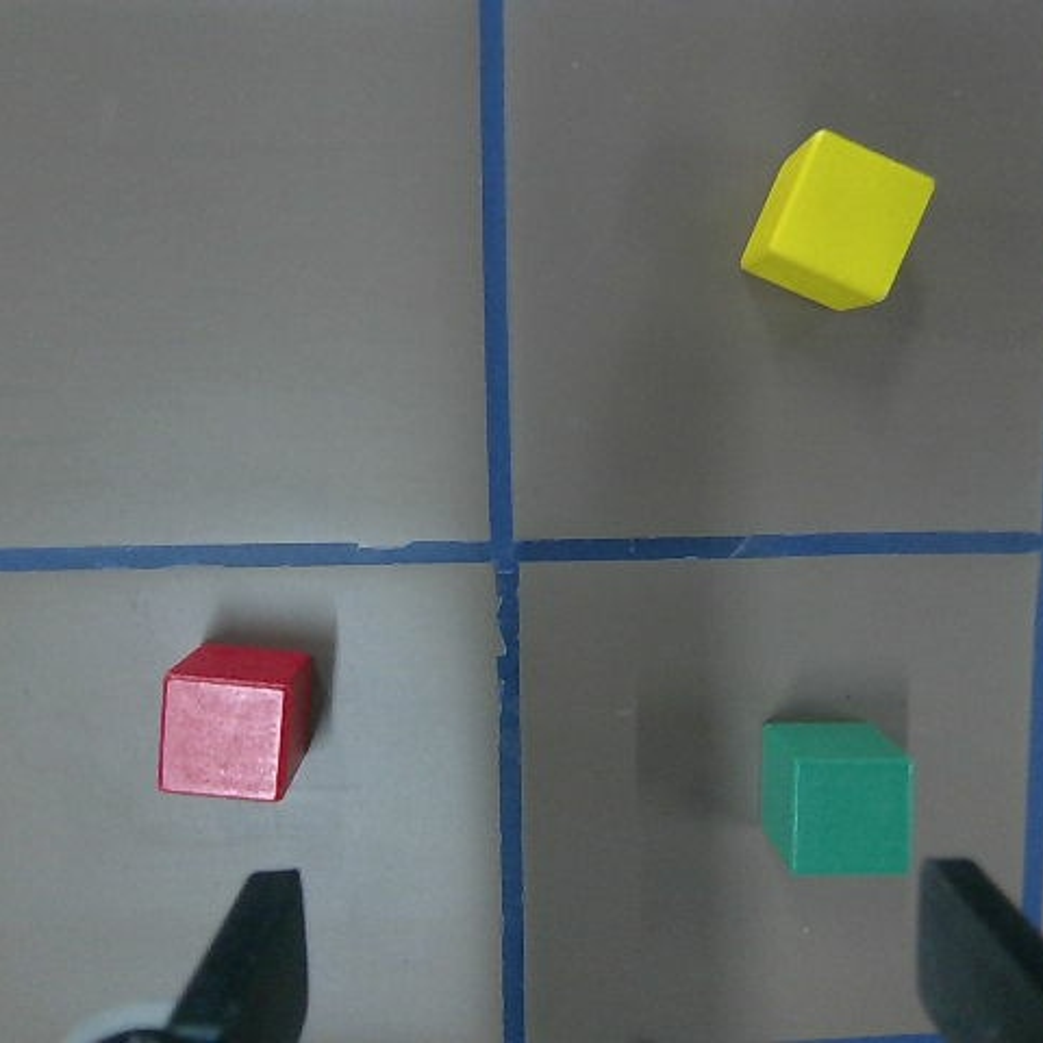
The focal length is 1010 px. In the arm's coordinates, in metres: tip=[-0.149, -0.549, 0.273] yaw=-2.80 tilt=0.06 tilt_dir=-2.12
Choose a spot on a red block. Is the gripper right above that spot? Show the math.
Red block: at (237, 705)
Going straight down, the gripper lands at: (530, 608)
Gap right in the image ≈ -0.116 m
Gap up in the image ≈ -0.027 m
Image right, in the arm's axes = (cos(yaw), sin(yaw)) = (cos(-2.80), sin(-2.80)) = (-0.942, -0.335)
Image up, in the arm's axes = (-sin(yaw), cos(yaw)) = (0.335, -0.942)
Move = gap right × image right + gap up × image up = -0.116 × (-0.942, -0.335) + (-0.027) × (0.335, -0.942) = (0.100, 0.064) m
Goal = tip + move = (-0.149, -0.549) + (0.100, 0.064) = (-0.049, -0.485) m
Distance to move = √(0.100² + 0.064²) = 0.119 m
Lined up (within 0.02 m)? 0.119 ≥ 0.02, so no
